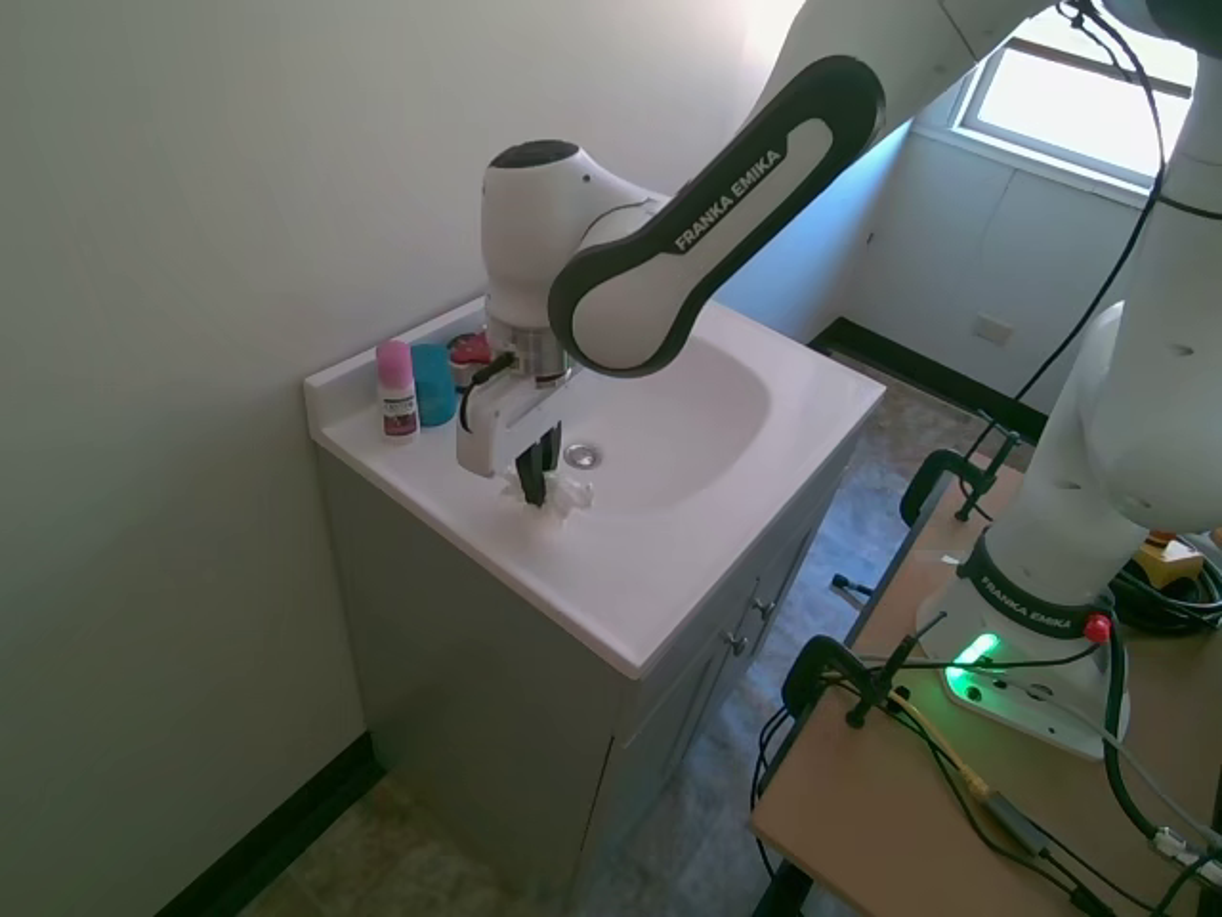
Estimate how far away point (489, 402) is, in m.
0.624
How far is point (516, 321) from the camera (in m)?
0.621
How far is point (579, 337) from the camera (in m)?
0.526
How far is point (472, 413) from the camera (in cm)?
62.2
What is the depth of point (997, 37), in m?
0.460
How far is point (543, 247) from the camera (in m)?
0.581
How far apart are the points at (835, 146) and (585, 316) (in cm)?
18.8
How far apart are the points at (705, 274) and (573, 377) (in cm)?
25.2
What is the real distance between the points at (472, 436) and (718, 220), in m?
0.276
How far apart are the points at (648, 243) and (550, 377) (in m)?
0.205
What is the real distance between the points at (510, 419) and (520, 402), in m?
0.017
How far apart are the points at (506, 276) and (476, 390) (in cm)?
9.5
